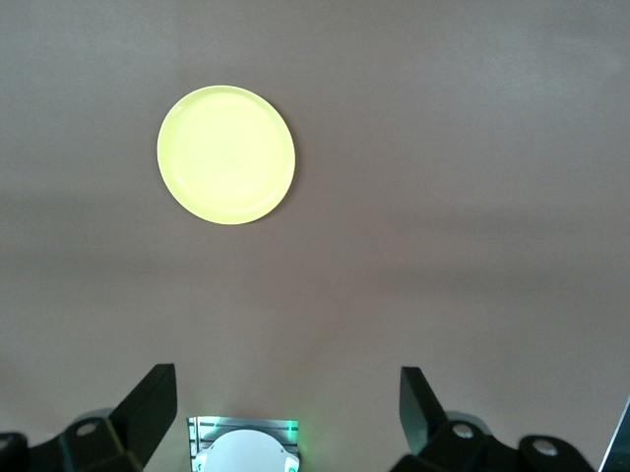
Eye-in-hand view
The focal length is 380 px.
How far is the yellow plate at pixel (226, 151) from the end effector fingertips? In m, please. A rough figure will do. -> I'd put it at 0.42 meters.
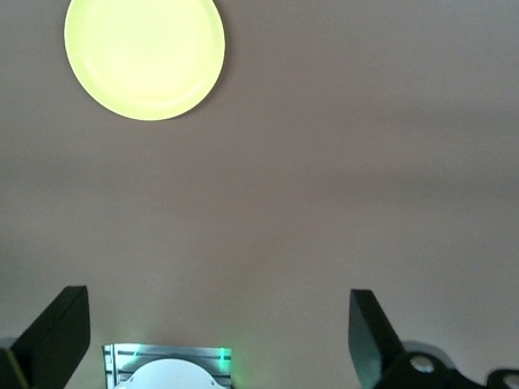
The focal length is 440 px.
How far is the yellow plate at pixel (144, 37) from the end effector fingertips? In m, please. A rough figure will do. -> I'd put it at 0.42 meters.
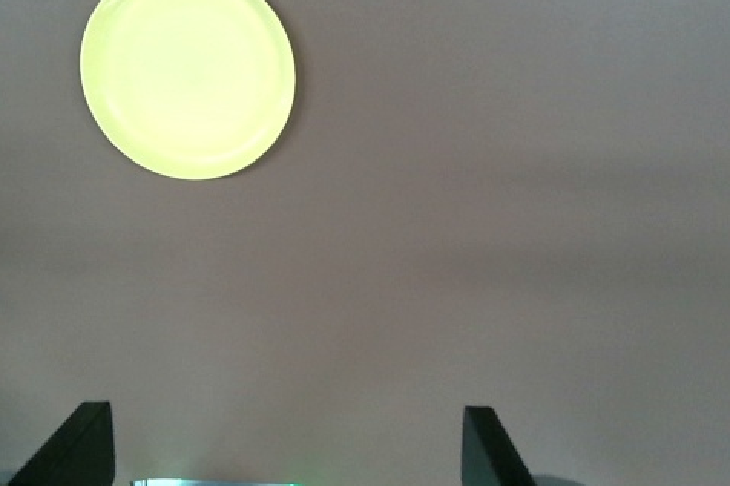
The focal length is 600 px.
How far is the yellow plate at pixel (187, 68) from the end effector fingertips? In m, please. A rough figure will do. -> I'd put it at 0.42 meters.
